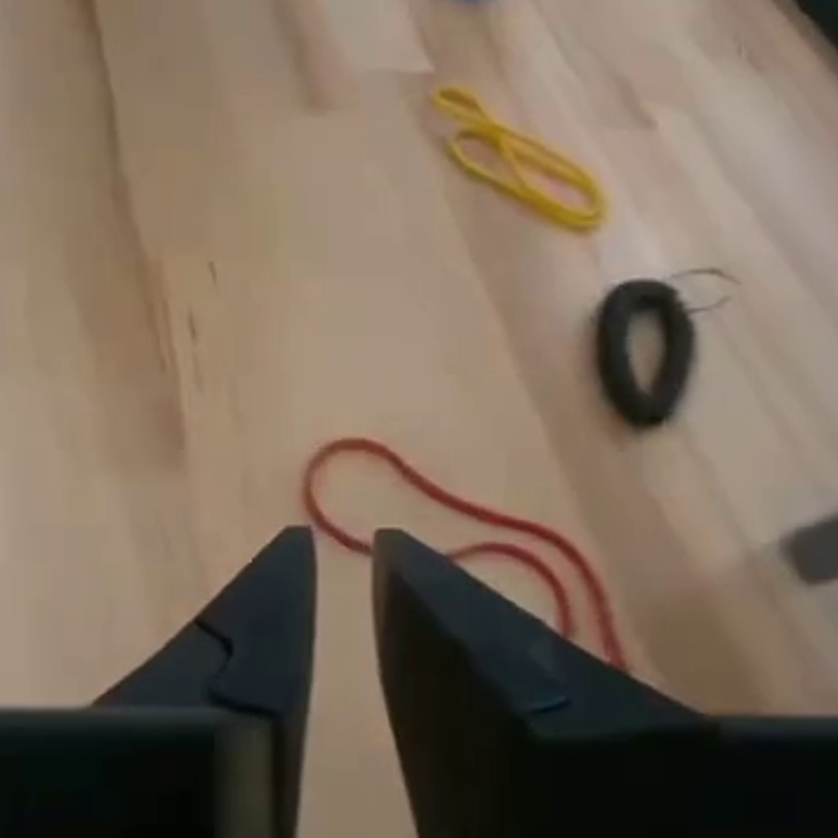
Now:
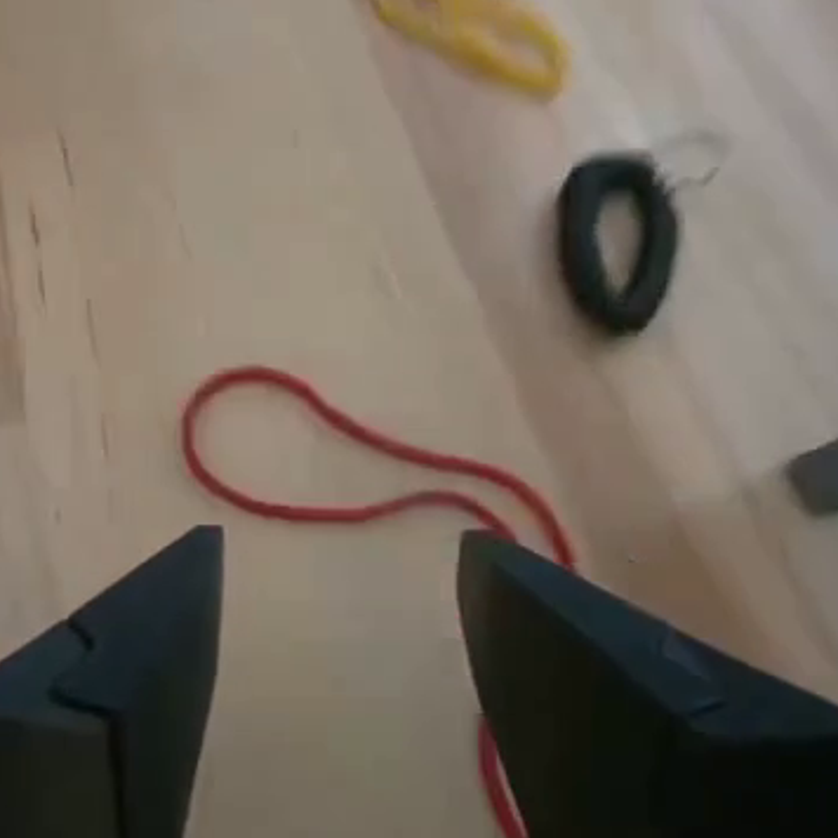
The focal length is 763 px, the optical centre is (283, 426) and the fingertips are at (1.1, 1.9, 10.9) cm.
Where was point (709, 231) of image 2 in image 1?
[722, 345]
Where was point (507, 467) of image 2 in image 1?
[553, 527]
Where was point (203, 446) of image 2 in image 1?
[319, 495]
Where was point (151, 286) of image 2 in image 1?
[280, 372]
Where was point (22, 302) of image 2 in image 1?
[183, 385]
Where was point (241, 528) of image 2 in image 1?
[347, 560]
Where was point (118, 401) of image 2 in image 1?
[256, 458]
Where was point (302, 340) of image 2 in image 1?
[393, 415]
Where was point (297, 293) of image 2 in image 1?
[390, 381]
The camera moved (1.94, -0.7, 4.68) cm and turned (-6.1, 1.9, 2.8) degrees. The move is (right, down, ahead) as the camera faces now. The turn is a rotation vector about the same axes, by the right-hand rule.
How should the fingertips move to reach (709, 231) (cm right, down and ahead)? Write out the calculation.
Match in image 1: (722, 345)
Lens distortion: small
Without the rotation = (722, 345) rotated by (6.1, -1.9, -2.8) degrees = (690, 243)
Parallax in x = 690 - 709 = -19 px
Pixels from centre = 690 - 283 = 407 px
Depth = (focal length * move right - pixels from centre * move ahead) / parallax = (763 * 1.94 - 407 * 4.68) / (-19) = (1480.22 - 1904.76) / (-19) = -424.54 / (-19) = 22.3 cm
Right of the camera: about 12.6 cm
Down from the camera: about -5.8 cm
From the fingertips = (right, down, depth) - fingertips = (12.6, -5.8, 22.3) - (1.1, 1.9, 10.9) = (11.5, -7.7, 11.4) cm
If I closed now, would that point be between the fingertips? no
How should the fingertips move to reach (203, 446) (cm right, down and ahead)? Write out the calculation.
Match in image 1: (319, 495)
Lens distortion: small
Without the rotation = (319, 495) rotated by (6.1, -1.9, -2.8) degrees = (295, 412)
Parallax in x = 295 - 203 = 92 px
Pixels from centre = 295 - 283 = 12 px
Depth = (focal length * move right - pixels from centre * move ahead) / parallax = (763 * 1.94 - 12 * 4.68) / 92 = (1480.22 - 56.16) / 92 = 1424.06 / 92 = 15.5 cm
Right of the camera = (x - centre x) * depth / focal length = (203 - 283) * 15.5 / 763 = -1.6 cm
Down from the camera = (y - centre y) * depth / focal length = (446 - 426) * 15.5 / 763 = 0.4 cm
From the fingertips = (right, down, depth) - fingertips = (-1.6, 0.4, 15.5) - (1.1, 1.9, 10.9) = (-2.7, -1.5, 4.6) cm
If I closed now, would that point be between the fingertips? no
